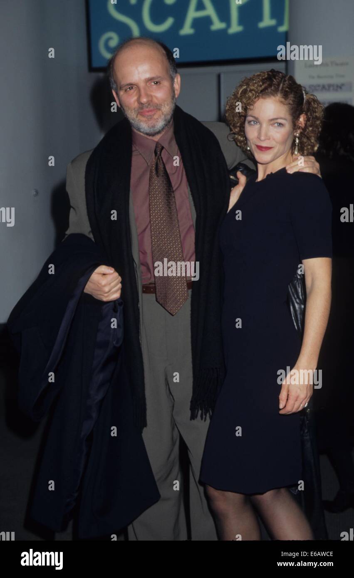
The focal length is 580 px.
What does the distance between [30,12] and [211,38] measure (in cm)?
167

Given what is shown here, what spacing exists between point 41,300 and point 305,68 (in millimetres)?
2740

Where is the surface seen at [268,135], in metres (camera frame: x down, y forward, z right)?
(-0.46, 1.73, 0.27)

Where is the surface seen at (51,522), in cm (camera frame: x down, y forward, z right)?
(77, 190, -41)

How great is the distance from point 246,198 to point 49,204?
151 inches

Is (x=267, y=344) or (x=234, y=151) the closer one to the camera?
(x=267, y=344)

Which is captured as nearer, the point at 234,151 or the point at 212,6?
the point at 234,151

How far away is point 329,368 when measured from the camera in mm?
2791

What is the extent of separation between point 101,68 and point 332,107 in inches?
155

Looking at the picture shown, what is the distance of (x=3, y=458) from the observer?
3.27 metres

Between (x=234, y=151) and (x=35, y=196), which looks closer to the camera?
(x=234, y=151)

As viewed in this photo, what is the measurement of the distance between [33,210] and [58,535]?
3142 mm

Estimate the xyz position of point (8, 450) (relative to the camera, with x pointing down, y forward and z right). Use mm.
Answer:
(935, 3348, -972)

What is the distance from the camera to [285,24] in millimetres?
5301

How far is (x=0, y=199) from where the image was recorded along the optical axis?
15.3 feet

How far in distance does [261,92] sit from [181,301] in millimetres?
693

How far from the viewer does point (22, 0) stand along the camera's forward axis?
468 cm

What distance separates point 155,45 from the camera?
1953 millimetres

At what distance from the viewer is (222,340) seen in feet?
6.13

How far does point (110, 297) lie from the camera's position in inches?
69.8

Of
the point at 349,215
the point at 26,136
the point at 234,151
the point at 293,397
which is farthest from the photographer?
the point at 26,136

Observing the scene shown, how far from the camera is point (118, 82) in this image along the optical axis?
1960 mm

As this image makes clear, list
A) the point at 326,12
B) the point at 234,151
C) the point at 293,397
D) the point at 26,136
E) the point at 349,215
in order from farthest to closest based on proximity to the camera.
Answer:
the point at 26,136 > the point at 326,12 > the point at 349,215 > the point at 234,151 > the point at 293,397
